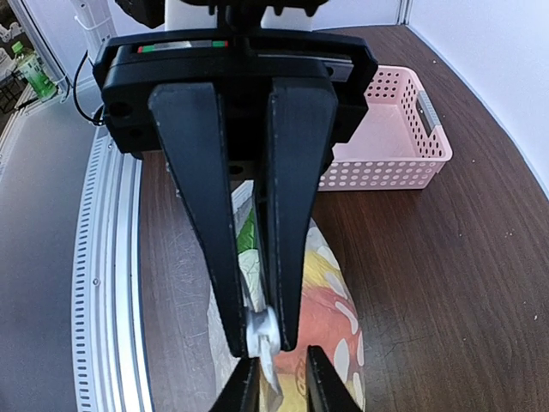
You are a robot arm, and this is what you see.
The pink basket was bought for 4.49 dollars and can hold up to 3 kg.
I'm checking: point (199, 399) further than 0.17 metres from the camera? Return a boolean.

true

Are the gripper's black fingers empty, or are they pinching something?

They are pinching a bit of white material between their tips.

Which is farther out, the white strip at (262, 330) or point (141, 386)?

point (141, 386)

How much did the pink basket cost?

4.49 dollars

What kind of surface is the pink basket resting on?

It is resting on a dark brown surface with a wood-grain look.

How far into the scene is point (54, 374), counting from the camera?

0.295 metres

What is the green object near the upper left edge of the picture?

A green bottle

